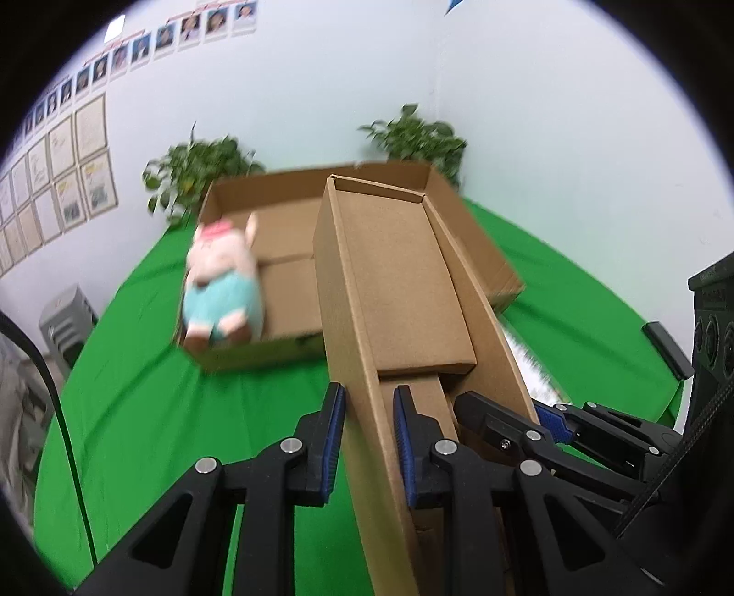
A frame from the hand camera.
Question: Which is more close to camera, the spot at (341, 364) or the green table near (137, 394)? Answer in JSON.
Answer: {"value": "spot at (341, 364)"}

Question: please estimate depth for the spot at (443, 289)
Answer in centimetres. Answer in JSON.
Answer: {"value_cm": 16.7}

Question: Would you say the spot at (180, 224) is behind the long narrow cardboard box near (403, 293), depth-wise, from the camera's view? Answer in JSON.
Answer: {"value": true}

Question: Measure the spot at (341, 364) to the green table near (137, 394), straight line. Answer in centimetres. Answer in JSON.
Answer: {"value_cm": 34.8}

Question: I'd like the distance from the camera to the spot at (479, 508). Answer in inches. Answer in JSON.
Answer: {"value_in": 2.0}

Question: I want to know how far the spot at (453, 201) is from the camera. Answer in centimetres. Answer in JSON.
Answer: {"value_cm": 48.5}

